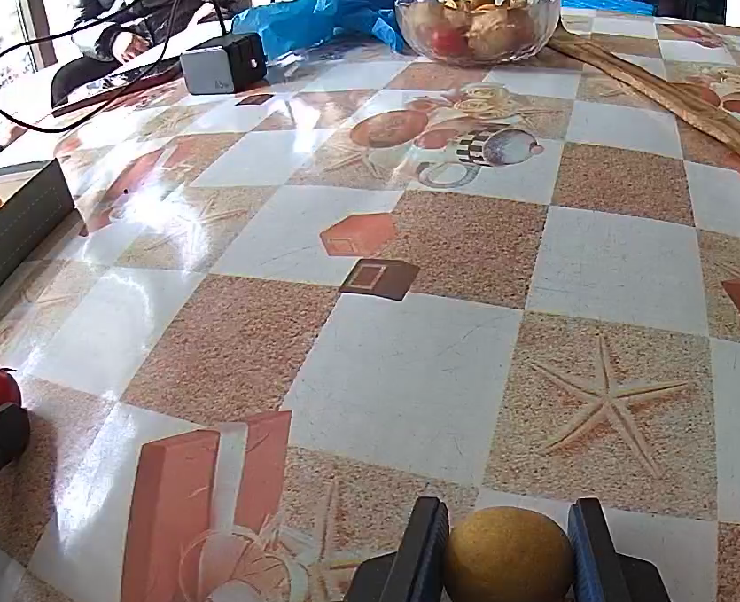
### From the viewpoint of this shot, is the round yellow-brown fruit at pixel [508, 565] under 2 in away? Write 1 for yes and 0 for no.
0

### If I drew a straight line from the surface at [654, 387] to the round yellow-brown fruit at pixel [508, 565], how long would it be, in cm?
They're about 8.1 cm apart.

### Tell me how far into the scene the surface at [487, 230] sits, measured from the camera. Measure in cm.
20.9 cm, roughly.

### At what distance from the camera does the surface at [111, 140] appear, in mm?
Somewhere near 392 mm.

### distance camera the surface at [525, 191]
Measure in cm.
Depth: 22.9 cm.

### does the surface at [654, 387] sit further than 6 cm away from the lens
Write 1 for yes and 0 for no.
1

